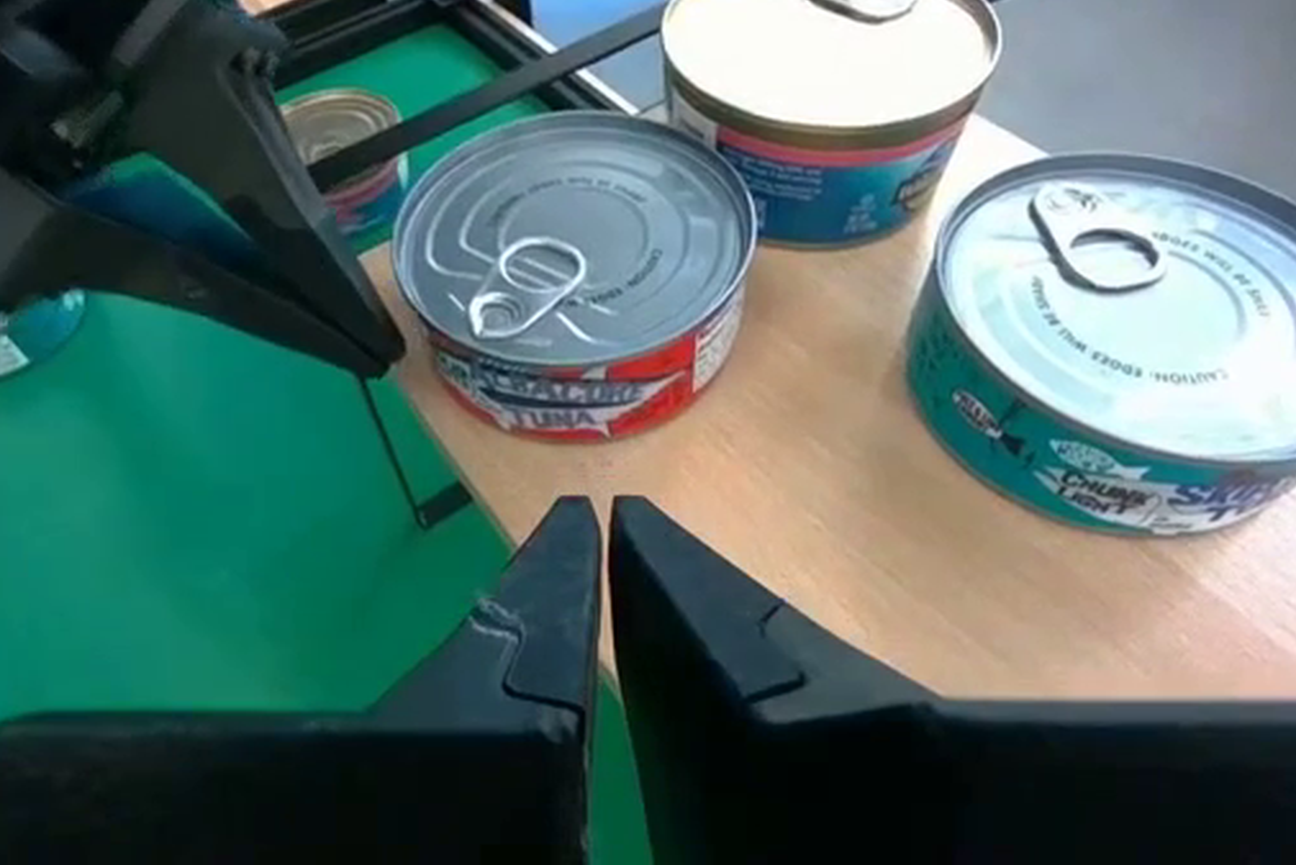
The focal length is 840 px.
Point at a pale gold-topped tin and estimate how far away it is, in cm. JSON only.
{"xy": [827, 57], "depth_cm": 21.3}
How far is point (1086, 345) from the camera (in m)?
0.166
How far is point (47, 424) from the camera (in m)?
0.410
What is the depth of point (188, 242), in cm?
17.0
